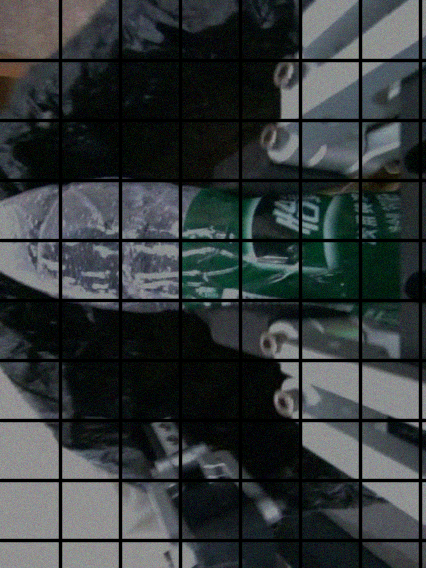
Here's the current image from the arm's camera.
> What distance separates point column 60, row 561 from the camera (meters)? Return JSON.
{"result_m": 0.353}
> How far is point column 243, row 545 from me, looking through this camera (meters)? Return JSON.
{"result_m": 0.125}
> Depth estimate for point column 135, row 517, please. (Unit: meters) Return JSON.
{"result_m": 0.391}
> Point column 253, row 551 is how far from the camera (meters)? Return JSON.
{"result_m": 0.126}
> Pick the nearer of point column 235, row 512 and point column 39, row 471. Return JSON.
{"result": "point column 235, row 512"}
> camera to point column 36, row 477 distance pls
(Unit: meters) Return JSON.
{"result_m": 0.412}
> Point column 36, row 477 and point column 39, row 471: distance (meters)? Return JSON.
{"result_m": 0.008}
